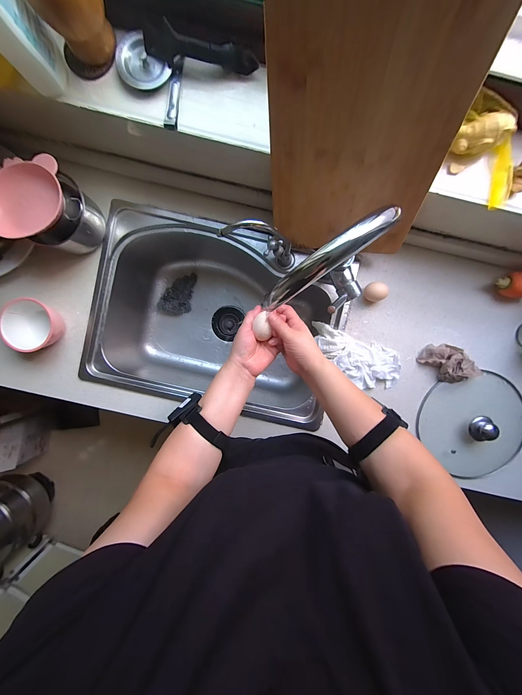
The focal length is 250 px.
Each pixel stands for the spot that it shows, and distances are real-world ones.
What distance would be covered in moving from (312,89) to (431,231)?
14.67 inches

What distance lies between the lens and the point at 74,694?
0.14 meters

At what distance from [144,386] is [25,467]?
137.0 cm

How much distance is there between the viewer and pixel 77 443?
4.962 ft

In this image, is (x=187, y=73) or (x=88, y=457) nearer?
(x=187, y=73)

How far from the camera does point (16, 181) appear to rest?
454 millimetres

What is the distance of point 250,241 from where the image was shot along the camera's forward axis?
22.24 inches

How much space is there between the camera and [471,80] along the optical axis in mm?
293

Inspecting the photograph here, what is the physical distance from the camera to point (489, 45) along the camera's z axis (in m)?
0.27

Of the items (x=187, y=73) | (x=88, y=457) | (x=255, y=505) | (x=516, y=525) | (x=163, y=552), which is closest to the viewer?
(x=163, y=552)

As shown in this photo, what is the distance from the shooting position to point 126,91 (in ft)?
1.33

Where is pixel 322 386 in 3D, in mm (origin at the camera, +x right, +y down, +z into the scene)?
(98, 62, 397)

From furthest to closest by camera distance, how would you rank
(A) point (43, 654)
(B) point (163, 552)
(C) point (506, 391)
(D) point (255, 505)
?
1. (C) point (506, 391)
2. (D) point (255, 505)
3. (B) point (163, 552)
4. (A) point (43, 654)

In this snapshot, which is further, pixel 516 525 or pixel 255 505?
pixel 516 525

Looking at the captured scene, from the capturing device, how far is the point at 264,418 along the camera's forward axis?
0.59m

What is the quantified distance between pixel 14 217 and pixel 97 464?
158.4 centimetres

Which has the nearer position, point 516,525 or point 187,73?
point 187,73

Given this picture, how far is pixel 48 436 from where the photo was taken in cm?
139.1

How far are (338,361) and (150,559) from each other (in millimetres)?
480

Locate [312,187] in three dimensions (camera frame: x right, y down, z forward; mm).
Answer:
(89, -280, 434)

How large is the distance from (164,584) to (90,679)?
2.12 inches

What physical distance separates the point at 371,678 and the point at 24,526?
5.726 ft

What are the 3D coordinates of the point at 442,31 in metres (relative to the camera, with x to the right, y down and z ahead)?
(0.195, -0.341, 0.268)
